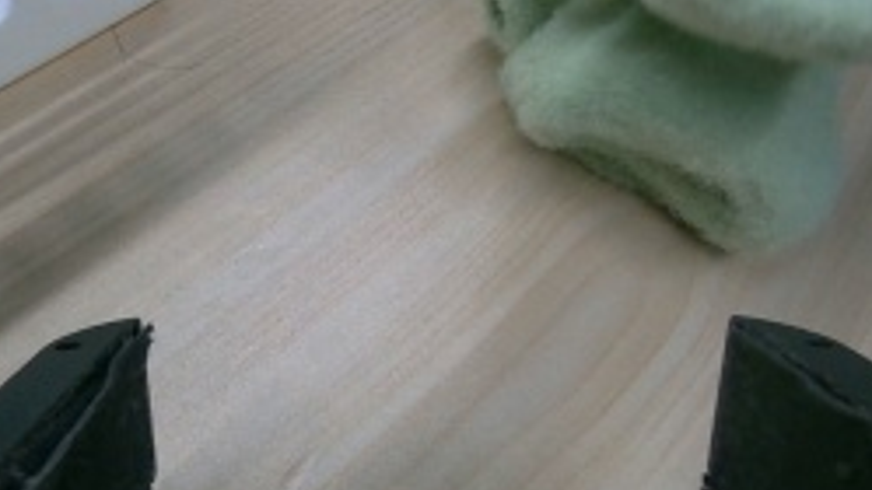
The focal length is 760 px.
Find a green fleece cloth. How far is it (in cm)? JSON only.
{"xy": [698, 120], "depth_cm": 14.4}
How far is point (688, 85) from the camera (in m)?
0.14
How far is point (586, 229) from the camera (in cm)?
16.1
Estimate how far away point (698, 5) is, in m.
0.12
